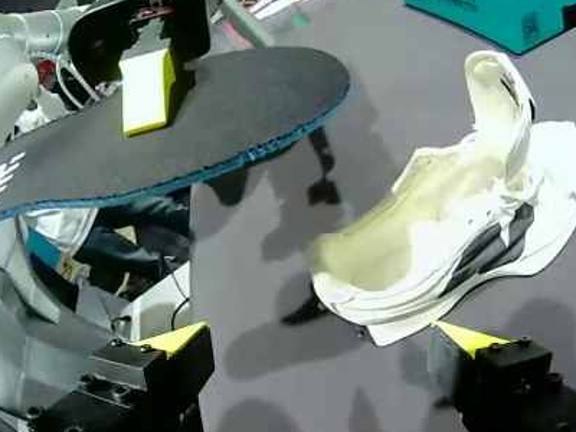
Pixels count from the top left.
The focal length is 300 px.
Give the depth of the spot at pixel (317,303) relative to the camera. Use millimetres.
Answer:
318 mm
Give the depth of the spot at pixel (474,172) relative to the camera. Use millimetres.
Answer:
209 mm
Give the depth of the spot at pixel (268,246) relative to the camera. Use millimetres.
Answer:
405 mm
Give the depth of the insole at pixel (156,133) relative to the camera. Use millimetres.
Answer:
121 mm
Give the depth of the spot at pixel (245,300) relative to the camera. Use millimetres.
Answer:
381 mm
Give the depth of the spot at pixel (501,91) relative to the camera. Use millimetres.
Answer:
143 mm
